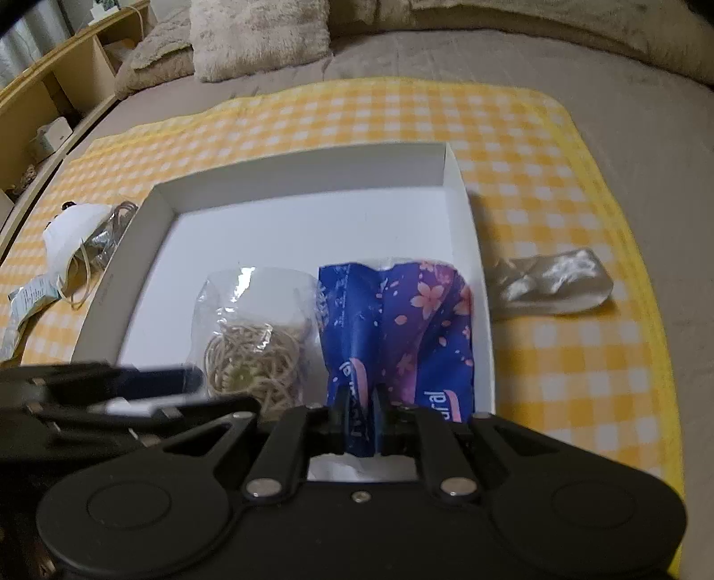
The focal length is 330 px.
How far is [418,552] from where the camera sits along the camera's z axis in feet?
0.13

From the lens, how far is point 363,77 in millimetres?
444

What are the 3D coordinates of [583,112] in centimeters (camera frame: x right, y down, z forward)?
(33.1, -29.8, 35.0)

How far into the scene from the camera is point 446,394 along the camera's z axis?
0.507 feet

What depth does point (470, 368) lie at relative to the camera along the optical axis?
0.16 metres

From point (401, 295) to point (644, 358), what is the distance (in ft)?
0.67

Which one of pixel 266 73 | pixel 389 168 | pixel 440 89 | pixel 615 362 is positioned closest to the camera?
pixel 615 362

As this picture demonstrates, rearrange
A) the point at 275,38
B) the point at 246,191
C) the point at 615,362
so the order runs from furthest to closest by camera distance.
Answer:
the point at 275,38
the point at 246,191
the point at 615,362

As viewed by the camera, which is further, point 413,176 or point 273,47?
point 273,47

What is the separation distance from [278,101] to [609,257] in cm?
49.7

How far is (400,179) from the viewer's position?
291 mm

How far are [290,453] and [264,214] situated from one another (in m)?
0.28

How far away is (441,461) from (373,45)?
0.77m

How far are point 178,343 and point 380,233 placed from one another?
0.645ft

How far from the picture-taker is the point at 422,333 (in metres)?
0.16

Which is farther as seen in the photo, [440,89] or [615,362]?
[440,89]

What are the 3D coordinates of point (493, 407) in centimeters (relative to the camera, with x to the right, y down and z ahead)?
(6.2, 4.6, 14.5)

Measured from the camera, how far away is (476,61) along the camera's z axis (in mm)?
454

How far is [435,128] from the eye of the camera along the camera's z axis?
35.0cm

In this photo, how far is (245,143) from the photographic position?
396 mm

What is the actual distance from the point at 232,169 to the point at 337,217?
121 millimetres

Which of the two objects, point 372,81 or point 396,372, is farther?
point 372,81

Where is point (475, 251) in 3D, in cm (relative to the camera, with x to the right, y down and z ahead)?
(6.9, -3.6, 19.5)
